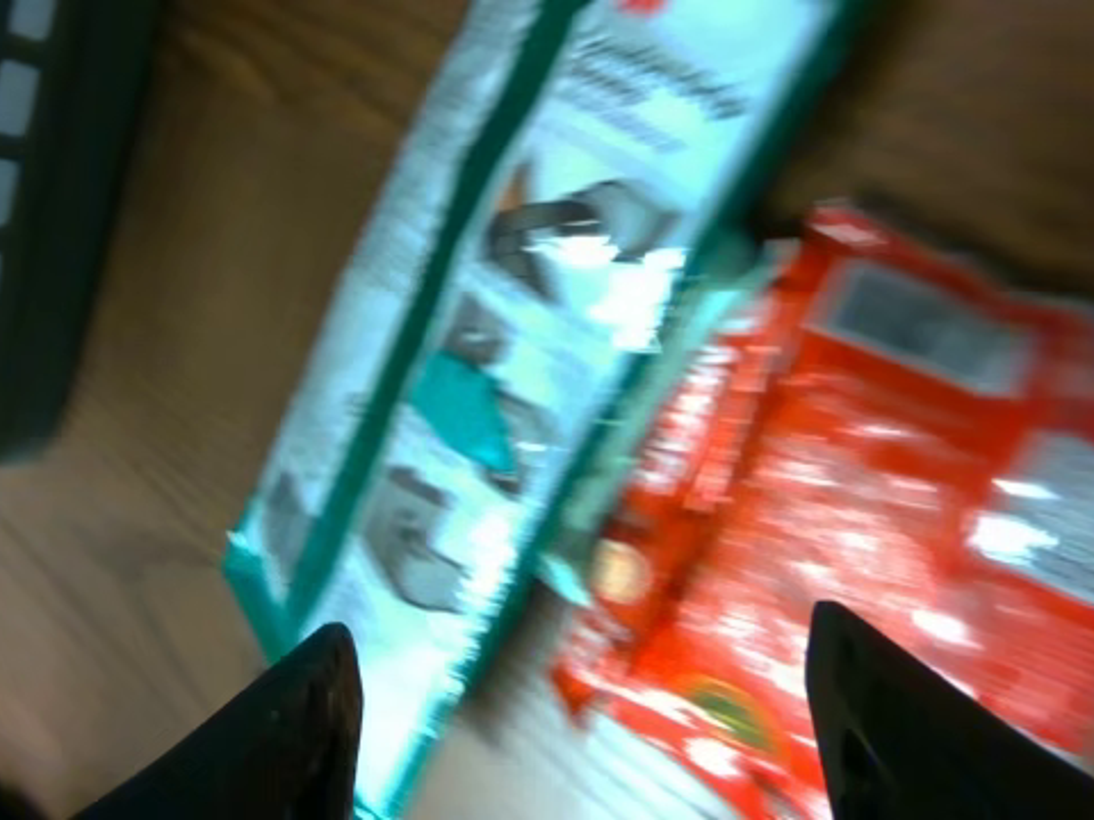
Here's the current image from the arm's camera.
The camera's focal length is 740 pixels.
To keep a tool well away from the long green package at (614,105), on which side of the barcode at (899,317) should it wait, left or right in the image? right
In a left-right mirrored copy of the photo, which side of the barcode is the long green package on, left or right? right
